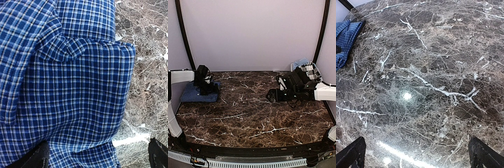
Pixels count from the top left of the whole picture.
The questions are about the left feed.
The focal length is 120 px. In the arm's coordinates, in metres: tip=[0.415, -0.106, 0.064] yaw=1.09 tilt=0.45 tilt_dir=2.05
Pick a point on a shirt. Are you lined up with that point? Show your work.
Shirt: at (57, 87)
Going straight down, the gripper lands at: (96, 143)
Error right in the image ≈ -0.030 m
Error up in the image ≈ 0.053 m
Image right, in the arm's axes = (cos(yaw), sin(yaw)) = (cos(1.09), sin(1.09)) = (0.462, 0.887)
Image up, in the arm's axes = (-sin(yaw), cos(yaw)) = (-0.887, 0.462)
Move = error right · image right + error up · image up = -0.030 · (0.462, 0.887) + 0.053 · (-0.887, 0.462) = (-0.061, -0.002) m
New position = tip + move = (0.415, -0.106) + (-0.061, -0.002) = (0.354, -0.108) m
Length of the move = √((-0.061)² + (-0.002)²) = 0.061 m
Lined up (within 0.02 m)? 0.061 ≥ 0.02, so no
